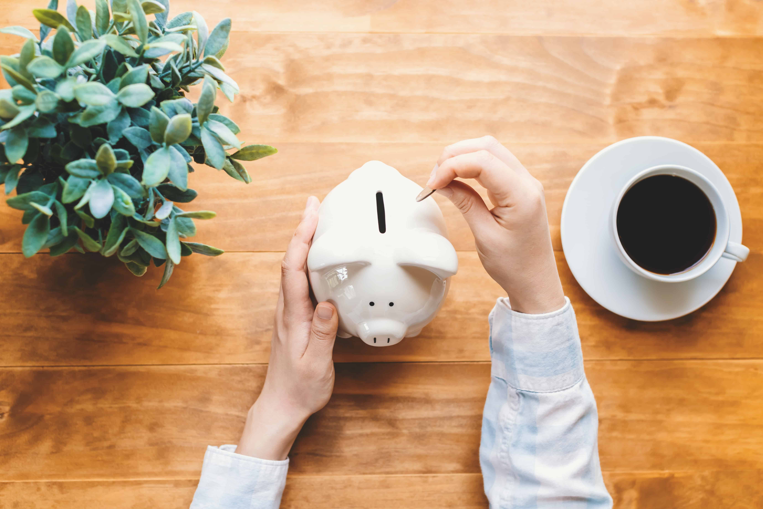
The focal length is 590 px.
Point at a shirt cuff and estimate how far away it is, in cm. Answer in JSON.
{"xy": [535, 348], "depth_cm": 46.6}
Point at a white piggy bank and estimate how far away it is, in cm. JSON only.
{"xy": [381, 256], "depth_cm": 39.6}
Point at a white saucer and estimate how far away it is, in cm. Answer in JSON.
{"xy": [600, 243], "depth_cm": 51.6}
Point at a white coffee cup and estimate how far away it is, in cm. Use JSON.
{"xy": [721, 226], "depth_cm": 48.0}
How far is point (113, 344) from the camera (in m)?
0.529
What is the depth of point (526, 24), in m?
0.548
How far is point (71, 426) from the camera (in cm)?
52.4
